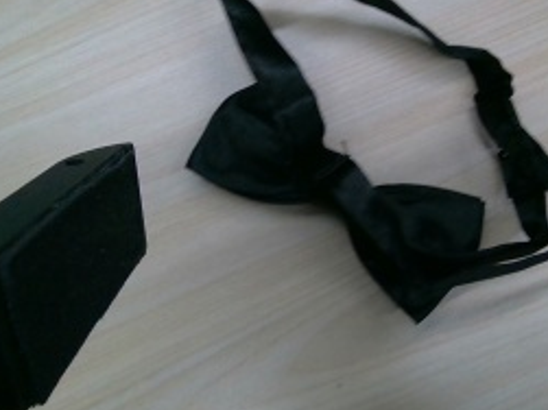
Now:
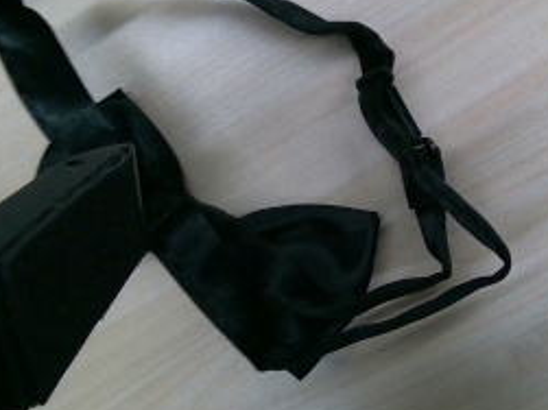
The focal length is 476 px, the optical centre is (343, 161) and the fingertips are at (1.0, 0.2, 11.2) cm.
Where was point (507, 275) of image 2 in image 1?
out of view
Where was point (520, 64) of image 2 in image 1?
out of view
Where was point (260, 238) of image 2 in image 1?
[396, 203]
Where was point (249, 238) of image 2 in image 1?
[387, 200]
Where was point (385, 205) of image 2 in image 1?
[487, 194]
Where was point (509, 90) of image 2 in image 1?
out of view
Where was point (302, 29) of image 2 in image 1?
[442, 48]
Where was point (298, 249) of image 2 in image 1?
[421, 216]
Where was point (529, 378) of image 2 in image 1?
out of view
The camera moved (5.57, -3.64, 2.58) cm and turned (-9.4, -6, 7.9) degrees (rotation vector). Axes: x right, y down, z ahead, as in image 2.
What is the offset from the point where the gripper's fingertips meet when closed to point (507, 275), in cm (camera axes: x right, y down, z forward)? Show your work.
In image 1: out of view, so can't triangulate
Depth by eye ~ 13.6 cm
Right of the camera = (x - centre x) * depth / focal length = (507 - 343) * 13.6 / 476 = 4.7 cm
Down from the camera = (y - centre y) * depth / focal length = (275 - 161) * 13.6 / 476 = 3.3 cm
Offset = (right, down, depth) - fingertips = (4.7, 3.3, 13.6) - (1.0, 0.2, 11.2) = (3.7, 3.1, 2.4) cm
Between the fingers? no
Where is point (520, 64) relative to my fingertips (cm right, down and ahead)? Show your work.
In image 1: out of view, so can't triangulate
Depth by eye ~ 13.6 cm
Right of the camera = (x - centre x) * depth / focal length = (520 - 343) * 13.6 / 476 = 5.1 cm
Down from the camera = (y - centre y) * depth / focal length = (64 - 161) * 13.6 / 476 = -2.8 cm
Offset = (right, down, depth) - fingertips = (5.1, -2.8, 13.6) - (1.0, 0.2, 11.2) = (4.1, -3.0, 2.4) cm
Between the fingers? no
